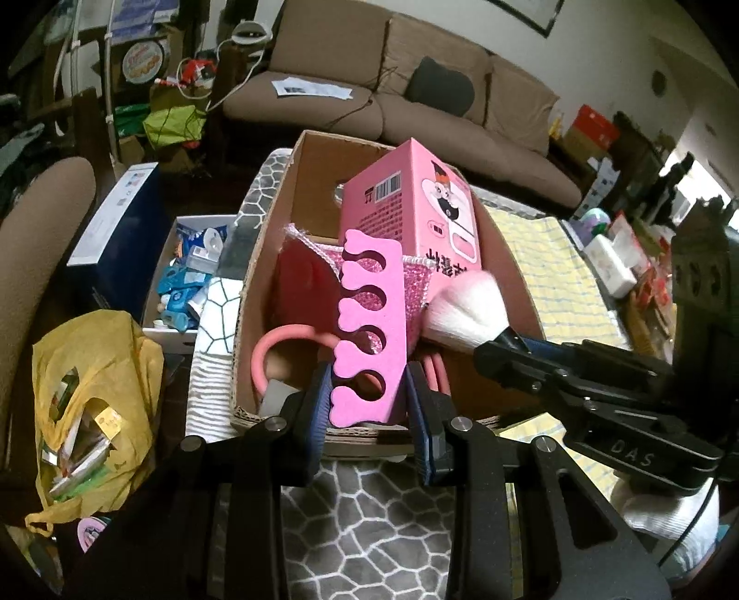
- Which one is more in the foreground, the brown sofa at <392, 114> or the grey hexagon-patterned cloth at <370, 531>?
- Going with the grey hexagon-patterned cloth.
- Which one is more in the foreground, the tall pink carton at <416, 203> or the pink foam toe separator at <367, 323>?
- Going with the pink foam toe separator.
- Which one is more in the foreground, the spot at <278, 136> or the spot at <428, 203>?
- Going with the spot at <428, 203>.
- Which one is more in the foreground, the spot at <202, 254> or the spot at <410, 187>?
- Going with the spot at <410, 187>.
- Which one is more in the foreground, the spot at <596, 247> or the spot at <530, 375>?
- Going with the spot at <530, 375>.
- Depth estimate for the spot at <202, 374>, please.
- Its depth is about 0.235 metres.
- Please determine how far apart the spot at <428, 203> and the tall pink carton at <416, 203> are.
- About 0.015 metres, straight-line.
